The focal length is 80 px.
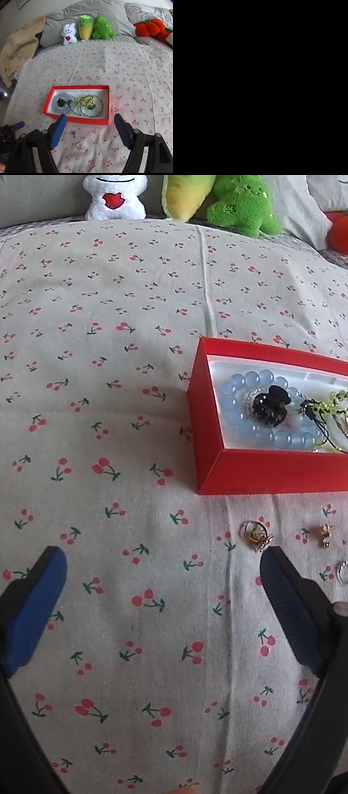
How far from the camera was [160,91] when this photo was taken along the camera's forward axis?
7.90 inches

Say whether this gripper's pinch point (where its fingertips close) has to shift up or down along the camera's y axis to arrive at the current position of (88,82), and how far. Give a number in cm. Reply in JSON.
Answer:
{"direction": "up", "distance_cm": 6.1}

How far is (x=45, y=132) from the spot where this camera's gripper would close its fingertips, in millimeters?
77

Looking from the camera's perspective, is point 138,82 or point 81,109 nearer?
point 81,109

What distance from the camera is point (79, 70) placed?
346 mm

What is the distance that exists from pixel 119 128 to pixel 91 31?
0.620 m

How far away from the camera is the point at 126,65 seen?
308 mm

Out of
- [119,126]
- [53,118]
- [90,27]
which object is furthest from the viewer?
[90,27]

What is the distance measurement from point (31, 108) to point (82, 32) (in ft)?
1.826

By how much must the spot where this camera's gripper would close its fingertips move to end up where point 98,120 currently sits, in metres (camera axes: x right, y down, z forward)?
(0.017, 0.023, 0.036)

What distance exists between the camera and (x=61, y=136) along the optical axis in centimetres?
19.9

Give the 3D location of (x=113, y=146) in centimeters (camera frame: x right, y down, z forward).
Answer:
(6.4, 14.4, 14.9)

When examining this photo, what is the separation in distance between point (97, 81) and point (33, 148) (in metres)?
0.329

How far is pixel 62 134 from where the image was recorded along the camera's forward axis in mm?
202

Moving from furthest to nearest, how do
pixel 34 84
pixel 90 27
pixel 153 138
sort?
pixel 90 27
pixel 34 84
pixel 153 138

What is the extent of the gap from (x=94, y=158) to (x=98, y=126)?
0.286ft

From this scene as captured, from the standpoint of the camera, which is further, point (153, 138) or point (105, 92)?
point (105, 92)

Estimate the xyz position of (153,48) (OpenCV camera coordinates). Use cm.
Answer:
(37.8, -23.5, 31.4)

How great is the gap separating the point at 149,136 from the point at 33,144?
0.122 m

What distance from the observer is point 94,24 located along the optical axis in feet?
1.583

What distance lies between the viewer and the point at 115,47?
0.355m

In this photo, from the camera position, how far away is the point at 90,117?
185 mm

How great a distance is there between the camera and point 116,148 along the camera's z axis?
0.145 m

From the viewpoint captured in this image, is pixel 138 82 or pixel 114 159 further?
pixel 138 82

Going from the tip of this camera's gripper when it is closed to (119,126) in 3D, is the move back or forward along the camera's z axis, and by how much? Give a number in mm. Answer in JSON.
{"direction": "back", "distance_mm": 40}

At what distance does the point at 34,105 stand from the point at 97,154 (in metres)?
0.293

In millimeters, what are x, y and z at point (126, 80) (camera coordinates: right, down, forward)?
(140, -25, 263)
